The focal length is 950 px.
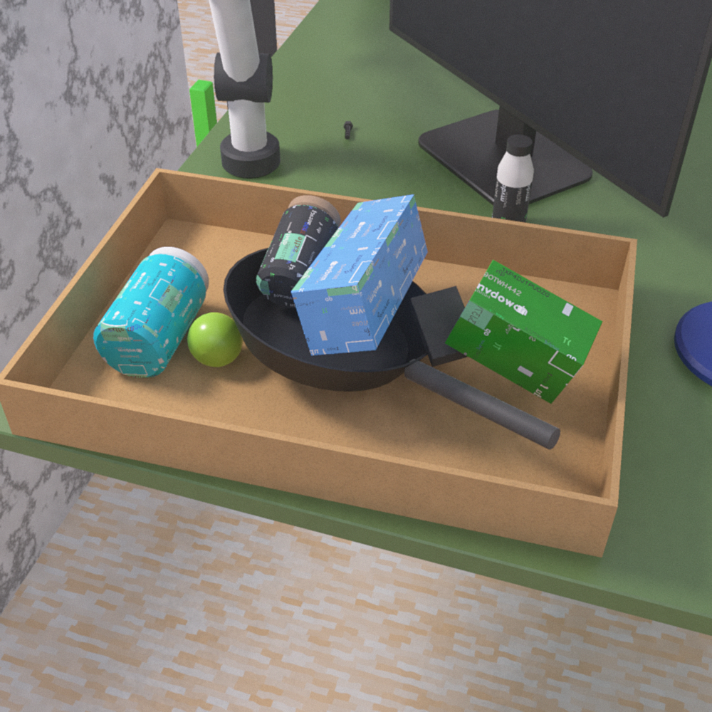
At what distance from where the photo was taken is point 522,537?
0.880 m

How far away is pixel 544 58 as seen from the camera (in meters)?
1.203

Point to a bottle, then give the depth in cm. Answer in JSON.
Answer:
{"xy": [514, 181], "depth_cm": 116.8}

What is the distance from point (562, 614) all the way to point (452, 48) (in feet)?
3.445

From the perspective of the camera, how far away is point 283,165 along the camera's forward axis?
1.352m

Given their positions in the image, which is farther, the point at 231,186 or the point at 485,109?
the point at 485,109

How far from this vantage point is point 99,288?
109.7 cm

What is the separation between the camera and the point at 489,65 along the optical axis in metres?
1.305

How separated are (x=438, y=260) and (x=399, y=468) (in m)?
0.400

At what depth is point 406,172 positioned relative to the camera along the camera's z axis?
1339 millimetres

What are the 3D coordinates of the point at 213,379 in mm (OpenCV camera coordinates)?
(-156, 25, 1034)

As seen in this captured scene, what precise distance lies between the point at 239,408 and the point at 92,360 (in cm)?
18.5

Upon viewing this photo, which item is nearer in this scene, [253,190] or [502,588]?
[253,190]

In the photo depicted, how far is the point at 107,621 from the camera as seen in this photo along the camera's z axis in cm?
177.1

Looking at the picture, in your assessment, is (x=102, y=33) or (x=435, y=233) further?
(x=102, y=33)

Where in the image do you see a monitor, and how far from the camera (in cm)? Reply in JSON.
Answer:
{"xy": [569, 87], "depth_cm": 118.3}

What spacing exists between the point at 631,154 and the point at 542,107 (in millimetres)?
162

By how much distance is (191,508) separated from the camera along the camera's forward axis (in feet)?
6.442

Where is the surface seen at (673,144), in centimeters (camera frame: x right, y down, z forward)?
(35.8, -23.8, 106.8)
